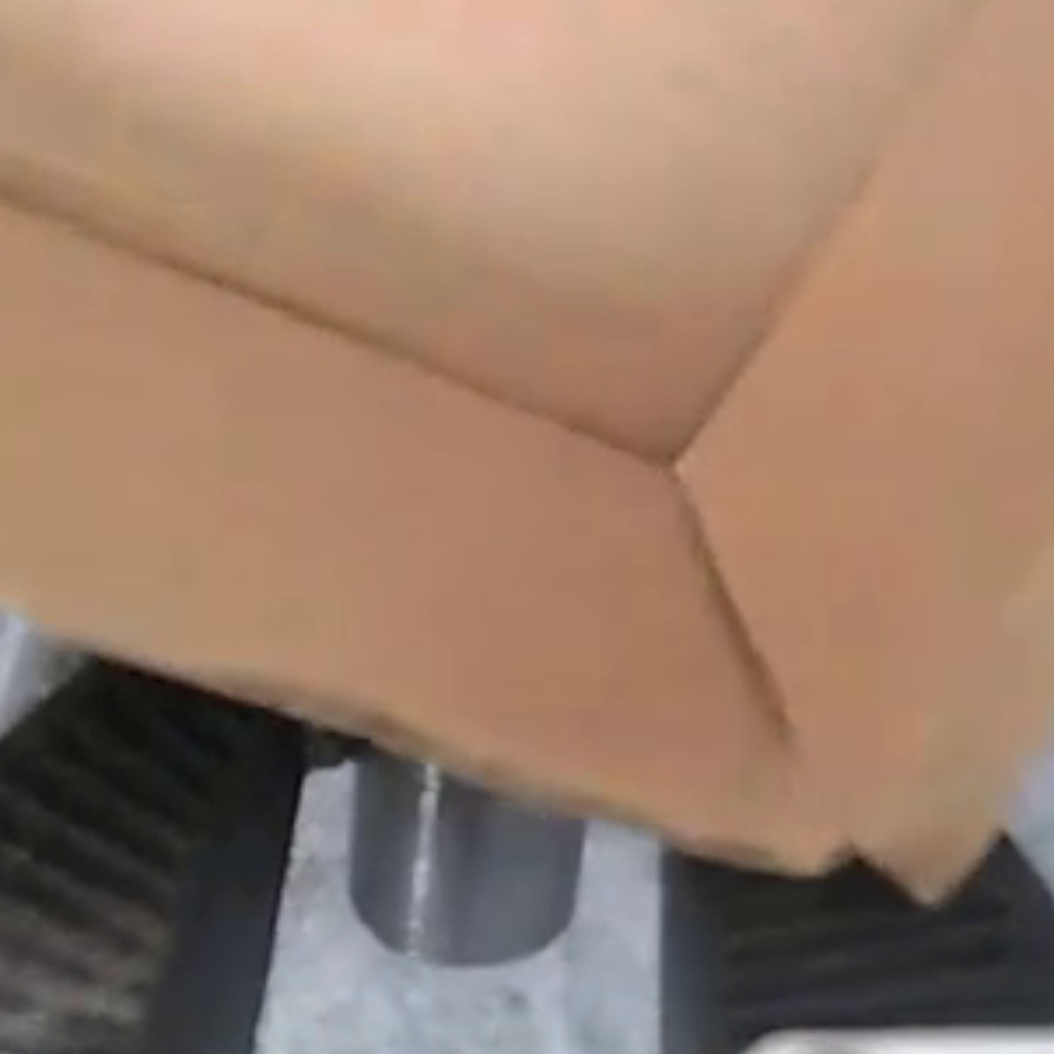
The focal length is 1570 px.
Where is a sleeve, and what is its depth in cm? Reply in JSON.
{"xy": [463, 880], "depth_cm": 11.5}
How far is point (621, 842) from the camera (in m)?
0.12
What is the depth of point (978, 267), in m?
0.09
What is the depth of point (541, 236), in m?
0.11
